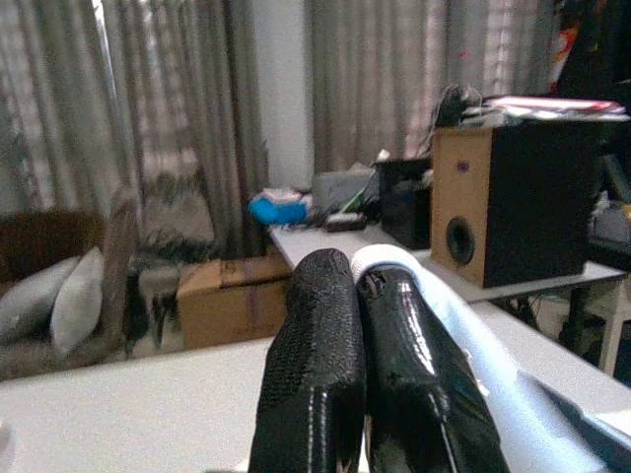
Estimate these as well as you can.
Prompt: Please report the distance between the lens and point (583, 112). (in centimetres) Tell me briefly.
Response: Roughly 79.2cm from the viewpoint.

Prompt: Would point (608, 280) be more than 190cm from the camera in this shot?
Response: No.

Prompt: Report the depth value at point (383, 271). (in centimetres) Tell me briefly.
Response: Roughly 8.4cm from the viewpoint.

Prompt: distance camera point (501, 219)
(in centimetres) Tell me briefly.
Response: Approximately 80.1cm.

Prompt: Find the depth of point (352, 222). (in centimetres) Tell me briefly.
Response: 132.2cm from the camera.

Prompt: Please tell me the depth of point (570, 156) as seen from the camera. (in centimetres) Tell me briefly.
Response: Point (570, 156) sits about 80.2cm away.

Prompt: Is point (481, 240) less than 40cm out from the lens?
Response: No.

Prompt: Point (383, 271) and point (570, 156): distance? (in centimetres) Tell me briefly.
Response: The distance is about 89.3cm.

